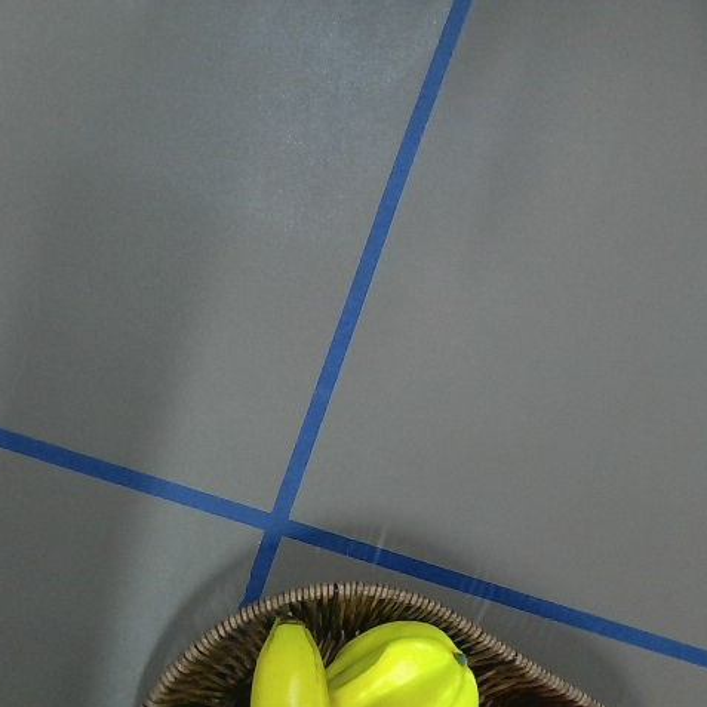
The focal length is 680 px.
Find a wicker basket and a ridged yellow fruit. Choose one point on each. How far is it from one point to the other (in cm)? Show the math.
Wicker basket: at (208, 678), depth ~ 35.8 cm
Ridged yellow fruit: at (291, 682), depth ~ 31.3 cm
Difference in the image plane ~ 5.0 cm
Depth difference = 35.8 - 31.3 = 4.5 cm
Straight-line distance = sqrt(difference in the image plane**2 + depth difference**2) = sqrt(5.0**2 + 4.5**2) = 6.7 cm
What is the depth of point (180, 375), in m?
0.377
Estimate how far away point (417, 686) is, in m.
0.325
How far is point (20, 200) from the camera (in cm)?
36.7
